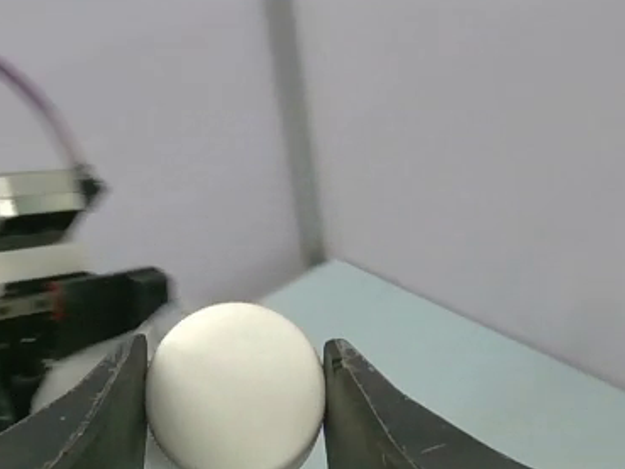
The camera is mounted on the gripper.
What's the spatial distance between pixel (x=65, y=420) and pixel (x=249, y=241)?
(A) 194.9cm
(B) 27.3cm
(C) 52.6cm
(D) 101.2cm

D

Which one is closer up, pixel (x=65, y=420) or pixel (x=319, y=231)?
(A) pixel (x=65, y=420)
(B) pixel (x=319, y=231)

A

Compared with pixel (x=249, y=241), is pixel (x=88, y=305) farther from the camera?
(A) No
(B) Yes

A

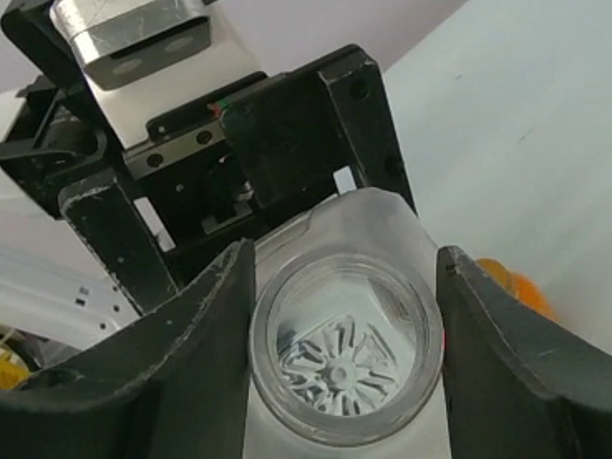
What's the spatial distance between pixel (x=22, y=161) and pixel (x=471, y=227)?
(A) 20.4cm
(B) 88.5cm
(C) 42.4cm
(D) 184.4cm

C

Which one is closer up, pixel (x=556, y=63) or pixel (x=171, y=96)?
(A) pixel (x=171, y=96)
(B) pixel (x=556, y=63)

A

Compared with pixel (x=22, y=161), is pixel (x=471, y=227) farther from the camera?
(A) No
(B) Yes

B

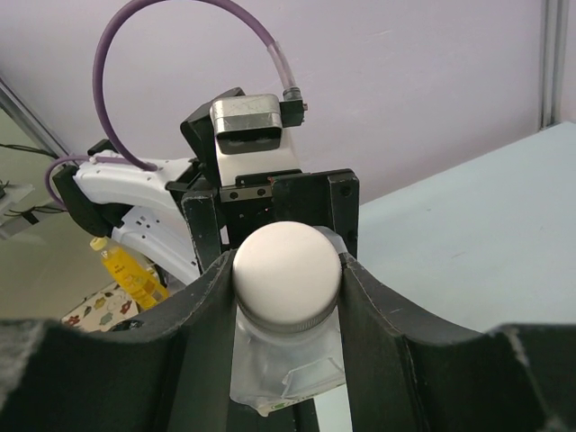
What's the spatial distance between pixel (x=535, y=31) and pixel (x=432, y=76)?
(A) 22.5cm
(B) 45.0cm

A

Which one is closer up, pixel (x=309, y=185) or pixel (x=311, y=364)?
(A) pixel (x=309, y=185)
(B) pixel (x=311, y=364)

B

Compared with pixel (x=234, y=210), is pixel (x=16, y=194) farther from the camera?
(A) No
(B) Yes

B

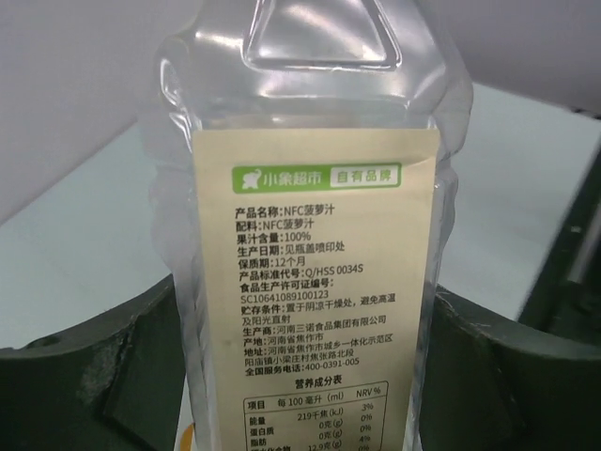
What's the spatial distance between pixel (x=422, y=238) and pixel (x=30, y=256)?
(A) 64.7cm
(B) 31.9cm
(C) 15.8cm

A

Which one is closer up, pixel (x=422, y=238) or pixel (x=138, y=155)?
(A) pixel (x=422, y=238)
(B) pixel (x=138, y=155)

A

Compared with pixel (x=30, y=256), is pixel (x=256, y=90) farther from the camera?
(A) No
(B) Yes

A

